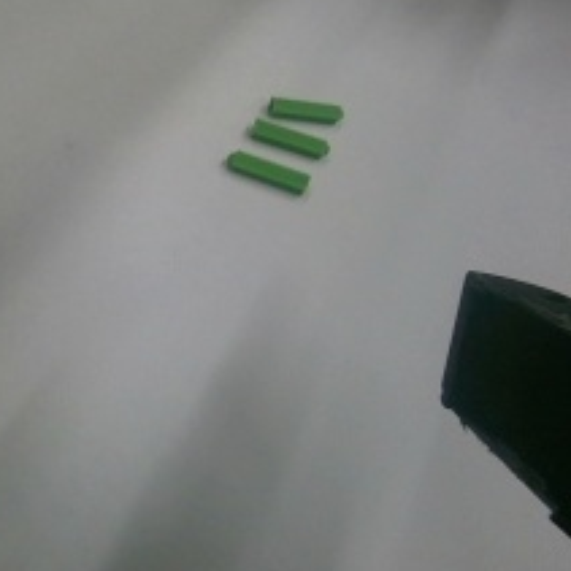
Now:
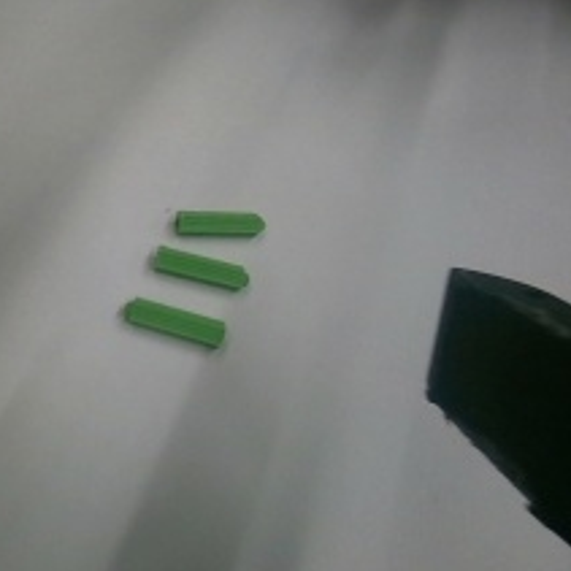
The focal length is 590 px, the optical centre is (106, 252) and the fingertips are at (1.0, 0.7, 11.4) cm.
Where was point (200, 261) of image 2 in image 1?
[291, 133]
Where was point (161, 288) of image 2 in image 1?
[257, 148]
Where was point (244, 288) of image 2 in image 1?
[325, 157]
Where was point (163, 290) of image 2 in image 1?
[259, 150]
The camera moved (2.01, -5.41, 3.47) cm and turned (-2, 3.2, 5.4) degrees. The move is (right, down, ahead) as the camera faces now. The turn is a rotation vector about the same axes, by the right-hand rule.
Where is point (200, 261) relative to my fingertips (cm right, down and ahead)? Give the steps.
In image 1: (291, 133)
Lens distortion: small
Without the rotation = (291, 133) rotated by (2, -3.2, -5.4) degrees = (244, 98)
Shift in y = 98 - 261 = -163 px
Pixels from centre = 98 - 252 = -154 px
Depth = (focal length * move down - pixels from centre * move ahead) / shift = (590 * (-5.41) - (-154) * 3.47) / (-163) = (-3191.9 - (-534.38)) / (-163) = -2657.52 / (-163) = 16.3 cm
Right of the camera = (x - centre x) * depth / focal length = (200 - 106) * 16.3 / 590 = 2.6 cm
Down from the camera = (y - centre y) * depth / focal length = (261 - 252) * 16.3 / 590 = 0.2 cm
Offset = (right, down, depth) - fingertips = (2.6, 0.2, 16.3) - (1.0, 0.7, 11.4) = (1.6, -0.5, 4.9) cm
If I closed now, would that point be between the fingertips? no
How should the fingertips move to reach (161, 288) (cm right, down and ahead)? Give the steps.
In image 1: (257, 148)
Lens distortion: small
Without the rotation = (257, 148) rotated by (2, -3.2, -5.4) degrees = (212, 116)
Shift in y = 116 - 288 = -172 px
Pixels from centre = 116 - 252 = -136 px
Depth = (focal length * move down - pixels from centre * move ahead) / shift = (590 * (-5.41) - (-136) * 3.47) / (-172) = (-3191.9 - (-471.92)) / (-172) = -2719.98 / (-172) = 15.8 cm
Right of the camera = (x - centre x) * depth / focal length = (161 - 106) * 15.8 / 590 = 1.5 cm
Down from the camera = (y - centre y) * depth / focal length = (288 - 252) * 15.8 / 590 = 1.0 cm
Offset = (right, down, depth) - fingertips = (1.5, 1.0, 15.8) - (1.0, 0.7, 11.4) = (0.5, 0.3, 4.4) cm
If I closed now, would that point be between the fingertips? no
